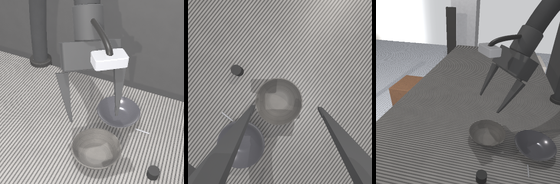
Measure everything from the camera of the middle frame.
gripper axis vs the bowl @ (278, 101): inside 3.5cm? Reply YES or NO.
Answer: NO
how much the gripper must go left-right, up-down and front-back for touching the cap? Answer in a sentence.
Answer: The three-part move needed to put the fingertips on the cap is 14.8cm left, 1.8cm up and 16.1cm forward.
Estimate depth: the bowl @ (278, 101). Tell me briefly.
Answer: From the lens, the bowl @ (278, 101) is about 33.4cm away.
